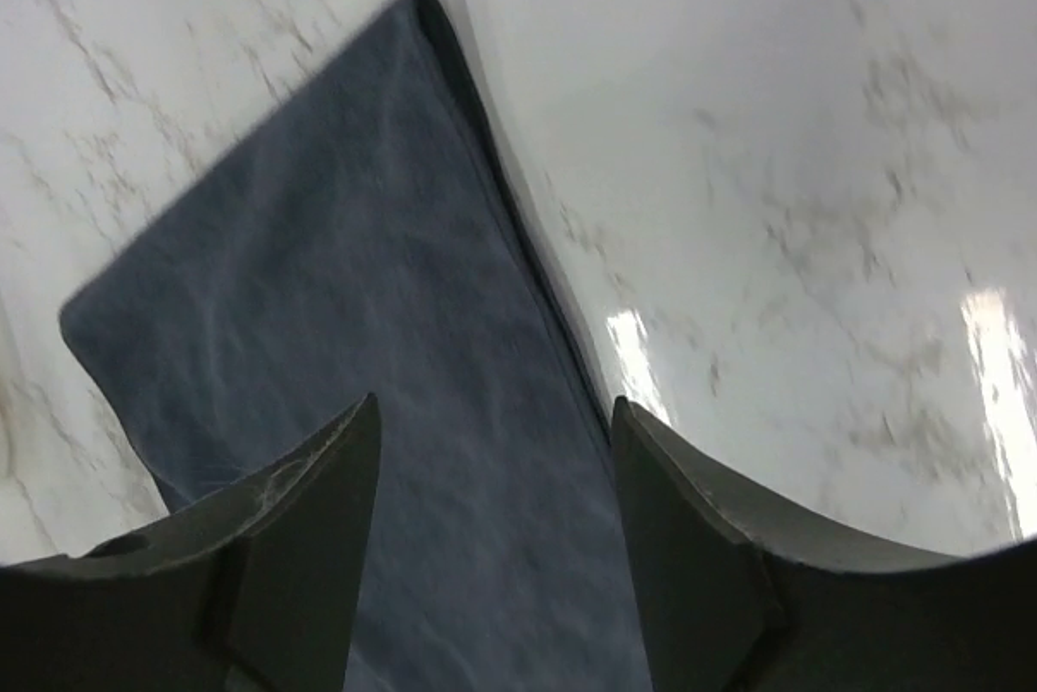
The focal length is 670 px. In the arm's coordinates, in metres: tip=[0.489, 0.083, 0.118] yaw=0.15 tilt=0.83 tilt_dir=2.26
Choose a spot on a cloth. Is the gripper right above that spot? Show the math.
Cloth: pixel (345, 260)
Where the gripper would land: (641, 334)
Error right in the image: about -0.130 m
Error up in the image: about 0.023 m
Image right, in the arm's axes = (cos(yaw), sin(yaw)) = (cos(0.15), sin(0.15)) = (0.989, 0.149)
Image up, in the arm's axes = (-sin(yaw), cos(yaw)) = (-0.149, 0.989)
Move = error right * image right + error up * image up = -0.130 * (0.989, 0.149) + 0.023 * (-0.149, 0.989) = (-0.132, 0.003) m
New position = tip + move = (0.489, 0.083) + (-0.132, 0.003) = (0.357, 0.086) m
Distance to move = sqrt((-0.132)^2 + 0.003^2) = 0.132 m
Lined up (within 0.02 m)? 0.132 >= 0.02, so no
